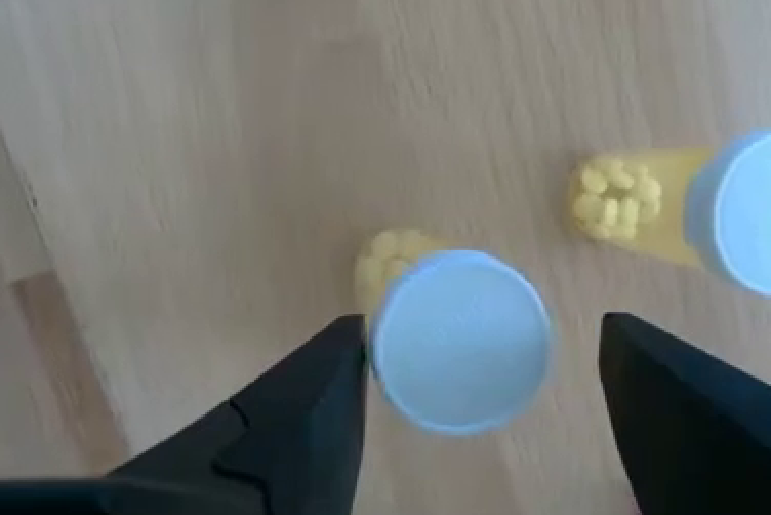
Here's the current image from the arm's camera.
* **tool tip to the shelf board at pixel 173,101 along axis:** 4.6 cm.
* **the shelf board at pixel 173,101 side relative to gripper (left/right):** Left.
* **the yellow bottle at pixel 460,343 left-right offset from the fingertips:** Left: 0.6 cm.
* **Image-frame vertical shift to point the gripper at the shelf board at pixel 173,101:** Up.
